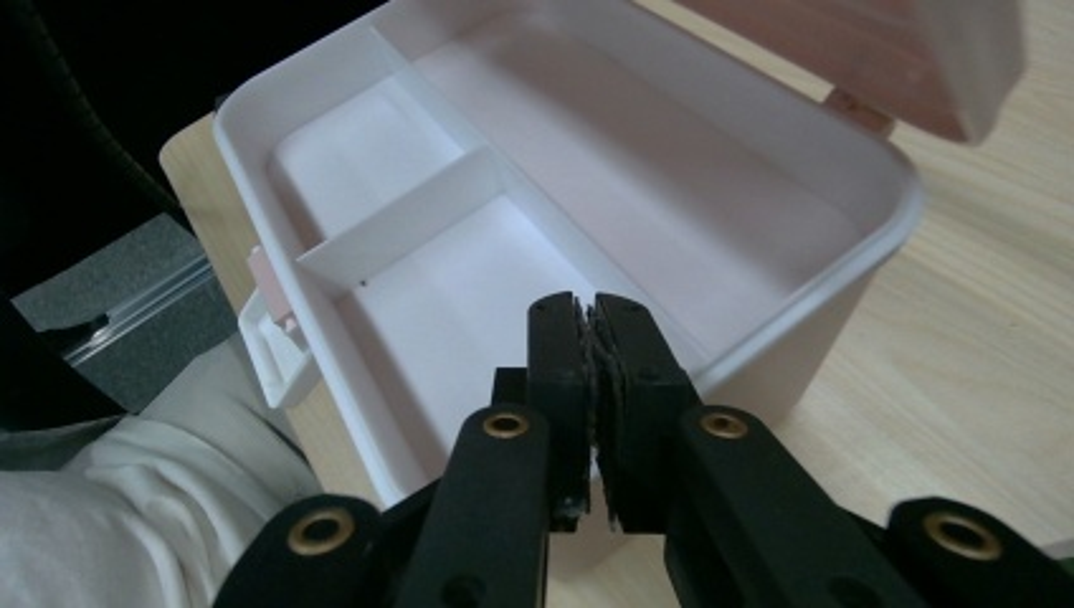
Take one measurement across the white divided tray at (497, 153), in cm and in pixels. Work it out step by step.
Physical size ~ 16.1 cm
Edge pixels: (298, 315), (787, 89)
Size in pixels = sqrt((787 - 298)**2 + (315 - 89)**2) = 539 px
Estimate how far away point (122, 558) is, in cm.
26.4
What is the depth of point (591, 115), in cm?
21.1
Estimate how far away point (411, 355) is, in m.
0.177
